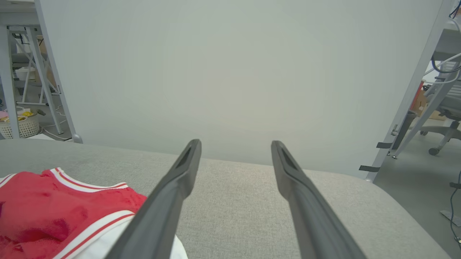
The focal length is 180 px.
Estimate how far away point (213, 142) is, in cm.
63.9
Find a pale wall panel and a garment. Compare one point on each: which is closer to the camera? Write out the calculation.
Pale wall panel: at (230, 72), depth ≈ 53.1 cm
Garment: at (54, 212), depth ≈ 18.7 cm
Comparison: 18.7 < 53.1
Closer: garment
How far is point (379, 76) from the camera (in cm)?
46.9
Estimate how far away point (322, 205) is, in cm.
6.6
